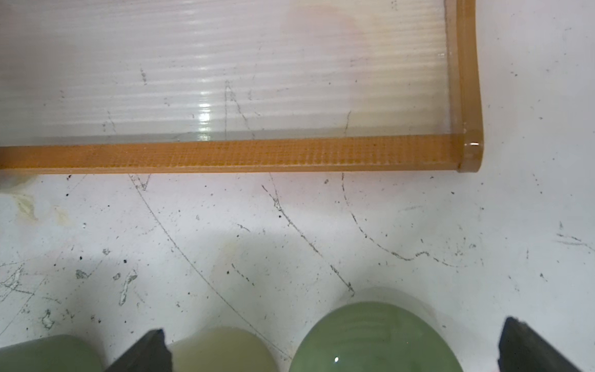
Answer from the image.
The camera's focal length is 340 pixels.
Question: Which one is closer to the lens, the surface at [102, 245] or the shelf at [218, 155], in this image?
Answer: The shelf at [218, 155]

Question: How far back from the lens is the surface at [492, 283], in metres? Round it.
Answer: Roughly 0.20 m

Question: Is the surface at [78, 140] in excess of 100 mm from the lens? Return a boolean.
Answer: True

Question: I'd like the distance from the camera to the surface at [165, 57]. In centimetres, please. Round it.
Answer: Roughly 30 cm

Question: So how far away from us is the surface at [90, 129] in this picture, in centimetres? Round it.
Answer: Roughly 30 cm

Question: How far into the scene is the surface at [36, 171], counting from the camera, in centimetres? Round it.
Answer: Roughly 28 cm

